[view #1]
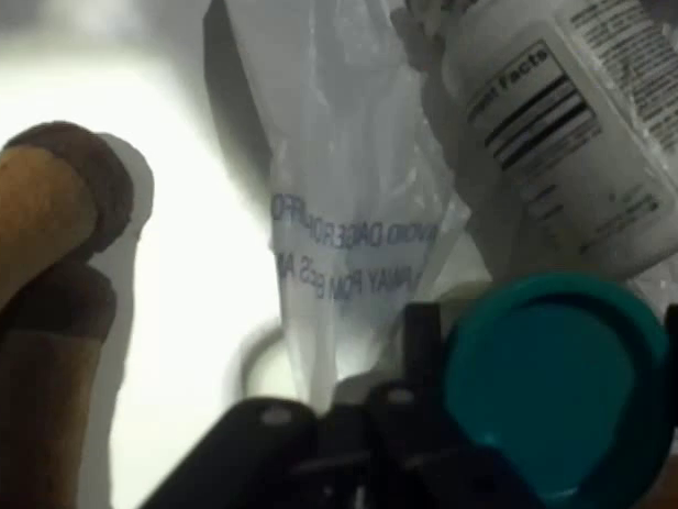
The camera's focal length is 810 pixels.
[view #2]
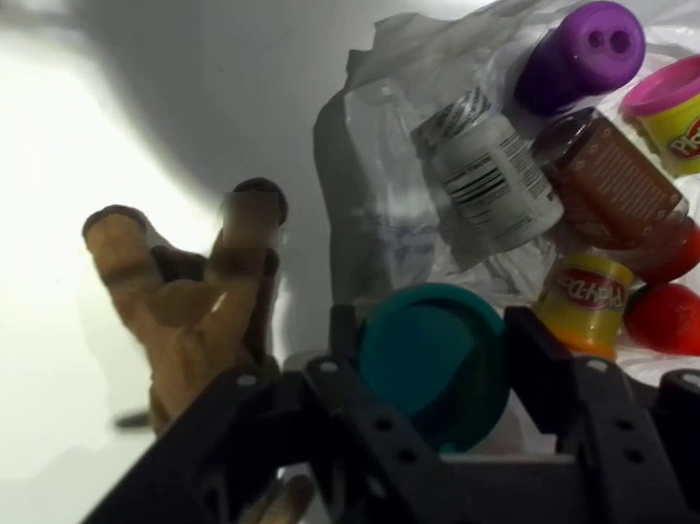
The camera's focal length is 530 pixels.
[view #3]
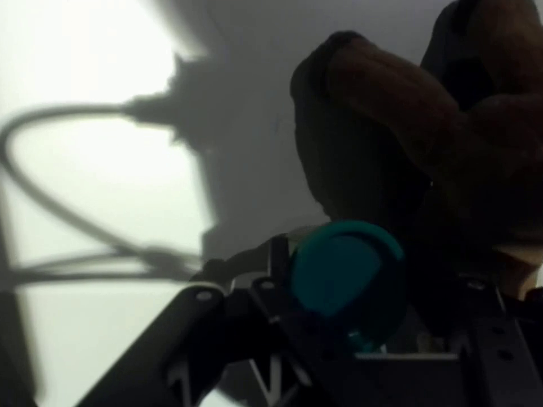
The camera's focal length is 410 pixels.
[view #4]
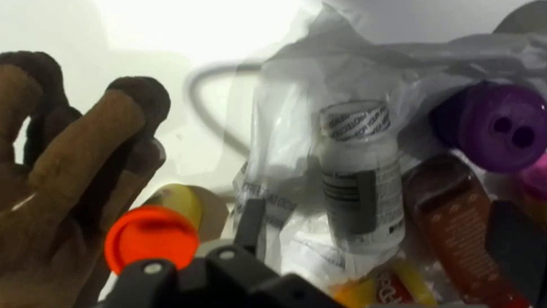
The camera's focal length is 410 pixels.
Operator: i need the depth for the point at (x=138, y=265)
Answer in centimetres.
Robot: The point at (x=138, y=265) sits about 10.9 centimeters away.
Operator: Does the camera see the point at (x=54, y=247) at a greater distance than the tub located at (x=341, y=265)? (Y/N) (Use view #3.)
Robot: Y
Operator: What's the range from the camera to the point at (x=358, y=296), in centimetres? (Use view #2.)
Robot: About 31.8 centimeters.
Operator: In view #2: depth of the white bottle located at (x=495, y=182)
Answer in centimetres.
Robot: 27.8 centimeters, roughly.
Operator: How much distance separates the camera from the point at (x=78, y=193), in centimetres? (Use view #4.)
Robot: Depth: 21.7 centimeters.
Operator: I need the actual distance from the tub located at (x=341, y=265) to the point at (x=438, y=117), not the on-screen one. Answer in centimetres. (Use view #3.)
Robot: Roughly 6.7 centimeters in a straight line.
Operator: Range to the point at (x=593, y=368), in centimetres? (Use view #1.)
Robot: The point at (x=593, y=368) sits about 15.4 centimeters away.
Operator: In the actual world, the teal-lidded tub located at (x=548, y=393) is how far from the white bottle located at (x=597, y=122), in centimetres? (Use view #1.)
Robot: Estimated: 5.6 centimeters.
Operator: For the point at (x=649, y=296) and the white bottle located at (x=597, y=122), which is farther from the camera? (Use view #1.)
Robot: The point at (x=649, y=296), I'd say.
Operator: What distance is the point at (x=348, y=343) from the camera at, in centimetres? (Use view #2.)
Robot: About 13.8 centimeters.
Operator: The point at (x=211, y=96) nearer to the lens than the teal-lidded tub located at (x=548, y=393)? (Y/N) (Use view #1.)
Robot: N
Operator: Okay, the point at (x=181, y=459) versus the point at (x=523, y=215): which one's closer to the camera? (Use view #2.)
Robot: The point at (x=181, y=459) is closest.
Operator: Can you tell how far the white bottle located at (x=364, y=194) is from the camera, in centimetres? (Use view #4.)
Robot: Depth: 22.6 centimeters.
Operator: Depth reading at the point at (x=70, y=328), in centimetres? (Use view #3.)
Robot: 22.8 centimeters, roughly.
